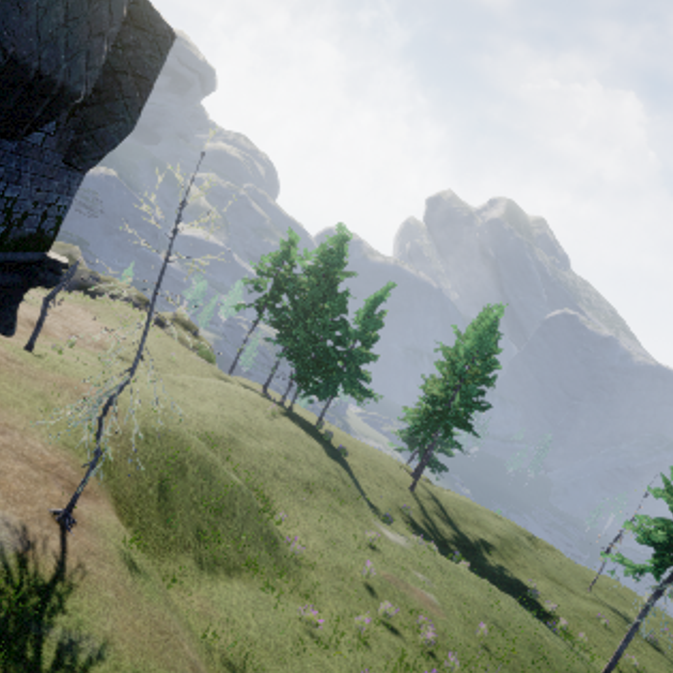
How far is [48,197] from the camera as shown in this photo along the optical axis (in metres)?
7.16

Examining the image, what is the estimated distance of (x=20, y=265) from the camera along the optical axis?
7.42m

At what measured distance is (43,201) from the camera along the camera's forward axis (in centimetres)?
711

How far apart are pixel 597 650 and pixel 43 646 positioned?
34.8m

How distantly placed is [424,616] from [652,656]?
74.1 ft

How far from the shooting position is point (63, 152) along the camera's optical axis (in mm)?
6962

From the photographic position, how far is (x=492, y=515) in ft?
179

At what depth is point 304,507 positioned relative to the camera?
3018cm

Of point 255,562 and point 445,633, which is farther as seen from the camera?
point 445,633

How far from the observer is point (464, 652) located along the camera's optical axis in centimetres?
2609

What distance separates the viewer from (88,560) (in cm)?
1452

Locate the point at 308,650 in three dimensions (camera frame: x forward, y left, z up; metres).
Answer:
(19.20, 0.94, -7.91)

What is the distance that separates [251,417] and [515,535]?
24108mm

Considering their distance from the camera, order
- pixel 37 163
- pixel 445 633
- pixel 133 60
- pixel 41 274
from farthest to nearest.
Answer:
pixel 445 633 > pixel 41 274 > pixel 133 60 > pixel 37 163

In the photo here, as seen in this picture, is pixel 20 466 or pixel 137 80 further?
pixel 20 466

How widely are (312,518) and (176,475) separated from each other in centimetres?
904

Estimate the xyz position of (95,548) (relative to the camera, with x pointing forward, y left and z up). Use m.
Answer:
(15.11, 5.36, -4.54)

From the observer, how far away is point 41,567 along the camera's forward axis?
13186 mm

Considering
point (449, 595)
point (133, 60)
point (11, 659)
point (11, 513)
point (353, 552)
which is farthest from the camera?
point (449, 595)

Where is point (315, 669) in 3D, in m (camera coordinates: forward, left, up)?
(18.49, 0.75, -8.04)

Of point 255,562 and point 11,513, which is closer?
point 11,513

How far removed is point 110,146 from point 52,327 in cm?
3339

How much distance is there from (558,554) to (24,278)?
52.5 metres
